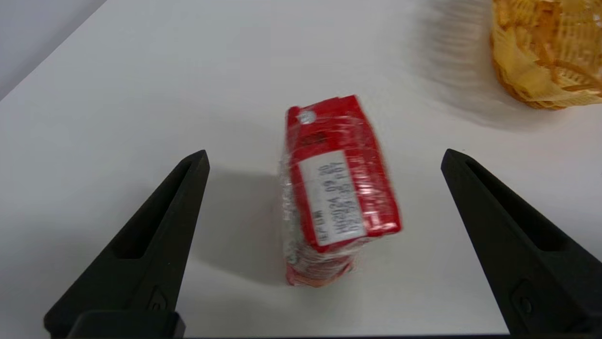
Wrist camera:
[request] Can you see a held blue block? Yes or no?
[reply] no
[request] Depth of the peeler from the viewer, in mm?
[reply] can't see any peeler
